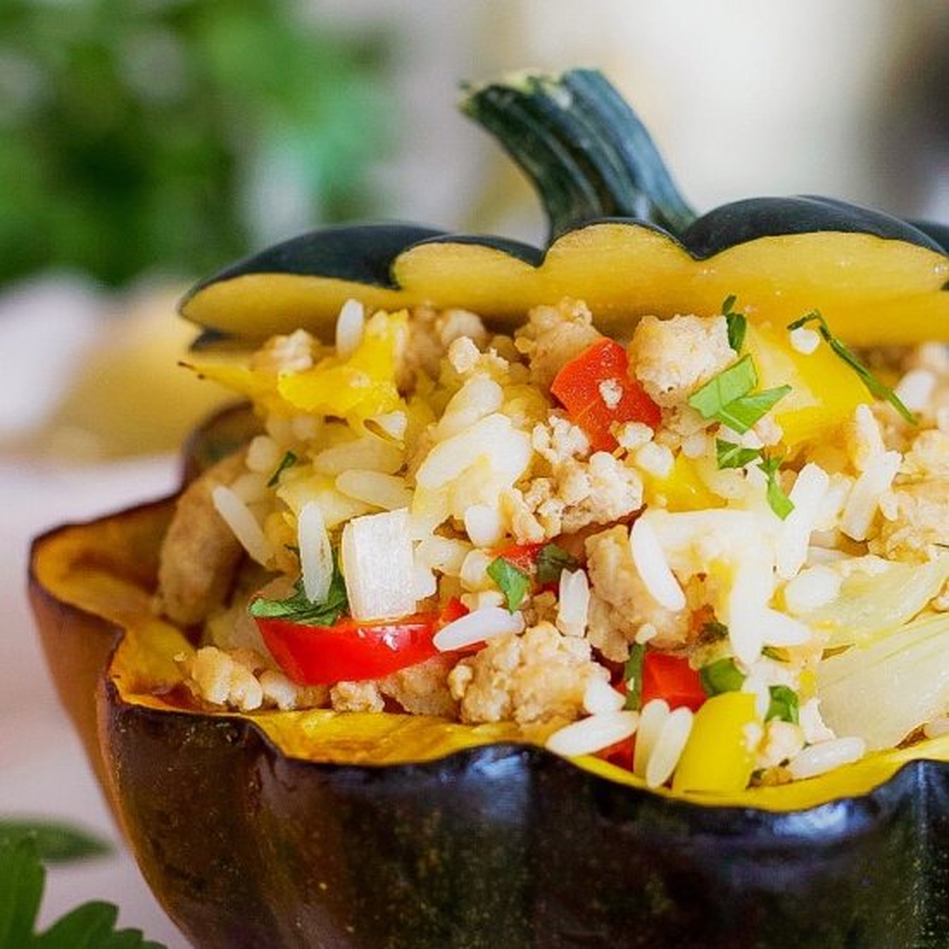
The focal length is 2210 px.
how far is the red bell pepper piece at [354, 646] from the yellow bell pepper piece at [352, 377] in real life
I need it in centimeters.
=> 2.9 centimetres
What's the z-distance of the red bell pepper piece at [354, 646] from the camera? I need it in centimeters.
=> 20.4 centimetres
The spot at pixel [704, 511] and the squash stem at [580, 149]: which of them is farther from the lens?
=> The squash stem at [580, 149]
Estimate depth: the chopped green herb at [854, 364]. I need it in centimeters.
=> 21.7 centimetres
